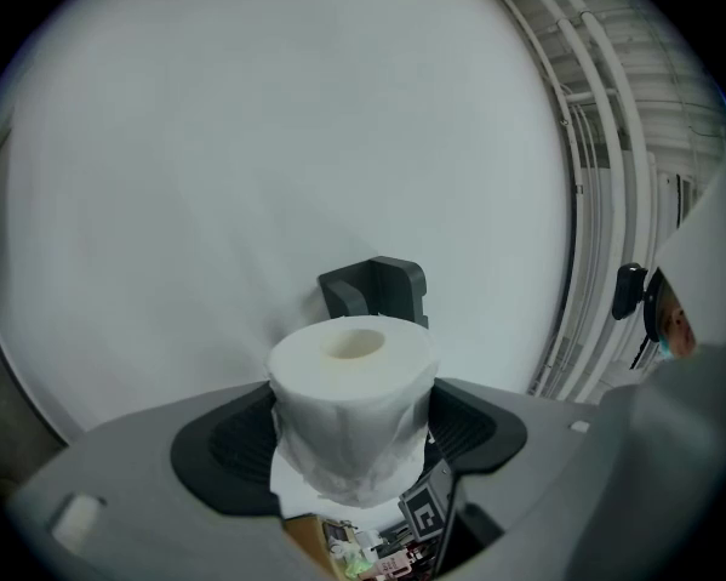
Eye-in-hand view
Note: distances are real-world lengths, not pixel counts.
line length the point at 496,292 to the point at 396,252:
33.8 centimetres.
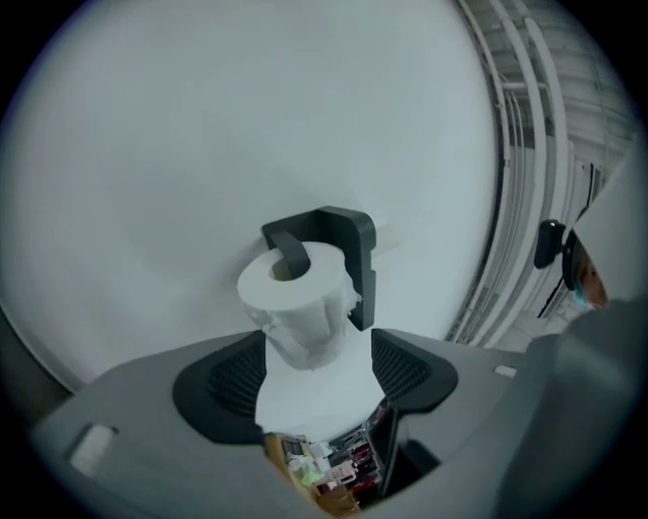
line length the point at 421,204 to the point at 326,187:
23.9 centimetres.
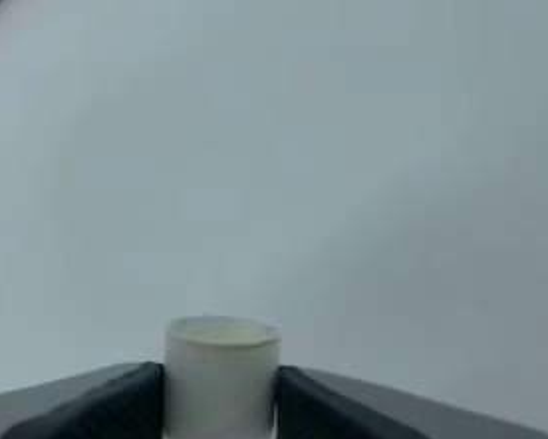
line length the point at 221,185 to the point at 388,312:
15.7 centimetres.
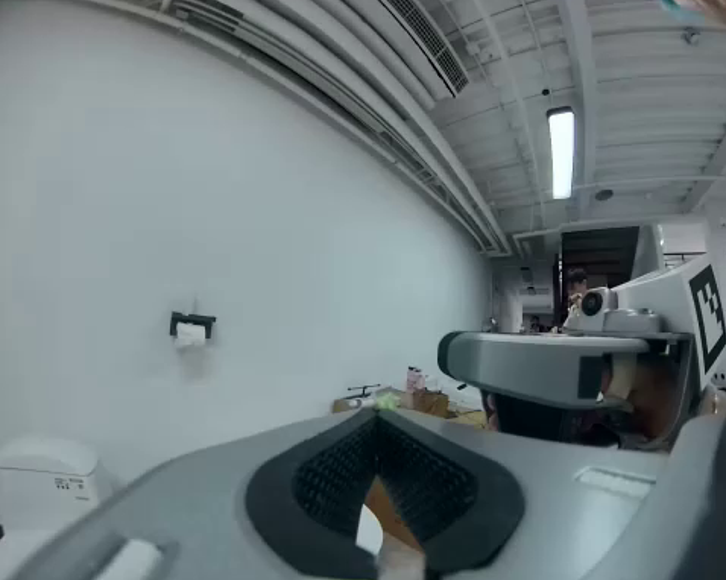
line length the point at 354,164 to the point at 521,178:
210.7 centimetres.
